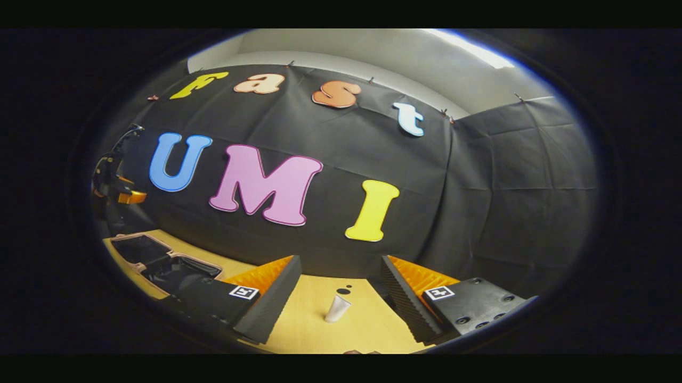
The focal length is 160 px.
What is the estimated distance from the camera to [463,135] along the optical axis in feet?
2.12

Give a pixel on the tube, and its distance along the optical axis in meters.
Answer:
(338, 308), 0.345 meters

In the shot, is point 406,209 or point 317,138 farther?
point 406,209

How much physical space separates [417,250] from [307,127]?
2.637ft

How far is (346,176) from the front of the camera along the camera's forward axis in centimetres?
56.1

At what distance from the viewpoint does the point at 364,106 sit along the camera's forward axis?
1.752 feet

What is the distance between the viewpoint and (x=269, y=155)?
47.9 cm

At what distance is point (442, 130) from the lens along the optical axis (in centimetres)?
65.0

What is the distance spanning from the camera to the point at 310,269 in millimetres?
619

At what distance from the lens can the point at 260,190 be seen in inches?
19.32

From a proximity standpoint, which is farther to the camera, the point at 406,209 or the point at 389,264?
the point at 406,209

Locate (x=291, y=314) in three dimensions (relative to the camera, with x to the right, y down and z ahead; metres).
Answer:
(-0.162, 0.407, 0.377)

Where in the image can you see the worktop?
(303, 324)

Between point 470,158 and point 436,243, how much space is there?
1.890 feet

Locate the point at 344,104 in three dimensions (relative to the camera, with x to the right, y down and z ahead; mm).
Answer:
(14, -449, 516)

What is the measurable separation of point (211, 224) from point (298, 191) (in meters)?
0.40

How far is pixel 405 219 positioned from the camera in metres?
0.67

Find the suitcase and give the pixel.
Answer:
(160,261)

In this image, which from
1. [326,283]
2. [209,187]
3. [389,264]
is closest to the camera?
[389,264]

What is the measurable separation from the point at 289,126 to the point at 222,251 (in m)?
0.64
